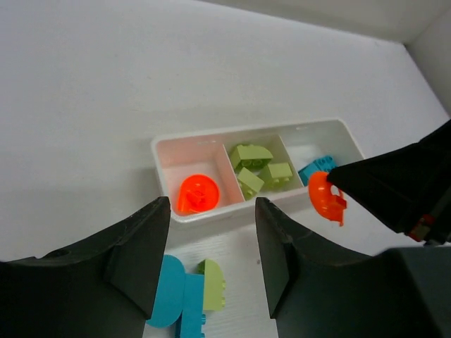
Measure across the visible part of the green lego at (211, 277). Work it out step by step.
True size ≈ 4.9 cm
Edge pixels: (208, 258), (217, 310)
Size in the image = √((217 − 208)² + (310 − 258)²) = 53 px
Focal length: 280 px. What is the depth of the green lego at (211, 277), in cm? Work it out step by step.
Depth = focal length × true size / size in the image = 280 × 4.9 / 53 = 25.9 cm
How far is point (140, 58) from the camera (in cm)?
41.1
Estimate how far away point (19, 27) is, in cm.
36.7
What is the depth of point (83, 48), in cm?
38.5
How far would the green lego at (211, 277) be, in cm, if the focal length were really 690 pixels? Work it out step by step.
Depth = focal length × true size / size in the image = 690 × 4.9 / 53 = 63.8 cm
